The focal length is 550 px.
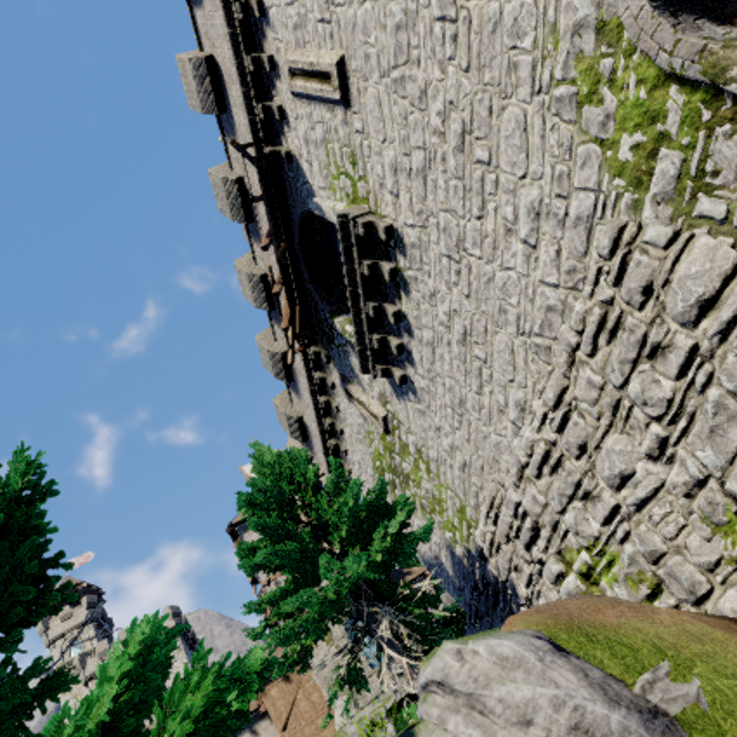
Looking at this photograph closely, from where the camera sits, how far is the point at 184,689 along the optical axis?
7.32ft

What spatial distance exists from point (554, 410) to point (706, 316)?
114 inches

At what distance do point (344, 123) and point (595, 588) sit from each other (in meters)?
9.80

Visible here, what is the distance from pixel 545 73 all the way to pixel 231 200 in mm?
11896

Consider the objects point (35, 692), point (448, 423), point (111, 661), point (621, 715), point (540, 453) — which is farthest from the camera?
point (448, 423)

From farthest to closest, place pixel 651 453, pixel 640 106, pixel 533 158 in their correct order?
pixel 533 158, pixel 651 453, pixel 640 106

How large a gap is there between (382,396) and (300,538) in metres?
4.58

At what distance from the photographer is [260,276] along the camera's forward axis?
18.2 m

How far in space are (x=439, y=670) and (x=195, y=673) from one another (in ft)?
14.3

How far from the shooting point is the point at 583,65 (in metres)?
6.61

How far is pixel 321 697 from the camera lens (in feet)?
97.9

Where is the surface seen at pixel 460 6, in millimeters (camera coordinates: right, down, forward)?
(1226, -4776, 7852)

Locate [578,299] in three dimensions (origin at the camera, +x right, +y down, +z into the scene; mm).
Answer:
(2944, -929, 7906)

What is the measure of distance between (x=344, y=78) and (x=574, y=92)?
5.38 meters

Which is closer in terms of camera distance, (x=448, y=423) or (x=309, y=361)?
(x=448, y=423)

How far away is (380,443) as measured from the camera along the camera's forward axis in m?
16.7

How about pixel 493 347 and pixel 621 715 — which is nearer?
pixel 621 715

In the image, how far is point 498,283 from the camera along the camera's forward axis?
926 cm

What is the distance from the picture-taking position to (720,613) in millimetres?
6369

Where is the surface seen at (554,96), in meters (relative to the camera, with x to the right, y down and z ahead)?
(2.26, -3.27, 7.09)

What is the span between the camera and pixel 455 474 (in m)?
13.2

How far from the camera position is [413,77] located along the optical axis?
920 cm

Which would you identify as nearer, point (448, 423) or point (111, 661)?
point (111, 661)
